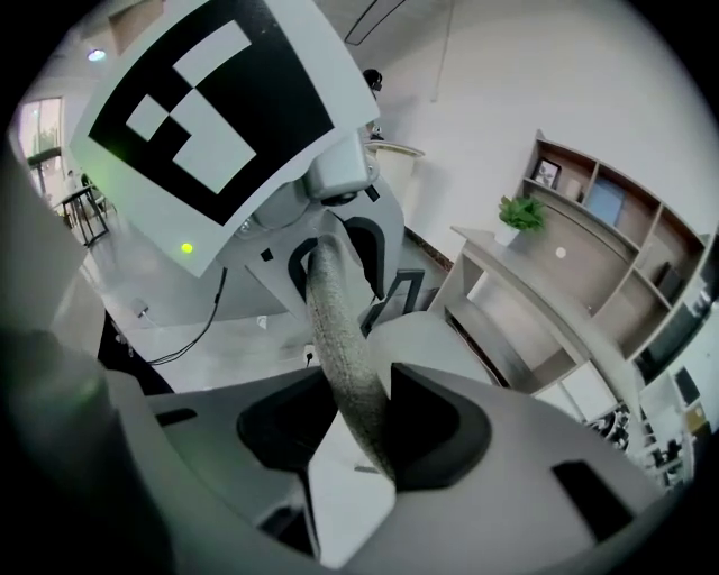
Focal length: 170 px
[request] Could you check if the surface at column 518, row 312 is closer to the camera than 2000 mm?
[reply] yes
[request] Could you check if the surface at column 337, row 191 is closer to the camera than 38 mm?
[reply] no
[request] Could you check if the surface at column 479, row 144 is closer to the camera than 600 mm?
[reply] no
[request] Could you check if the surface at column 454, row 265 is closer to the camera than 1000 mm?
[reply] yes
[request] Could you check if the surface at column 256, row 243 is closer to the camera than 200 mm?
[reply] yes
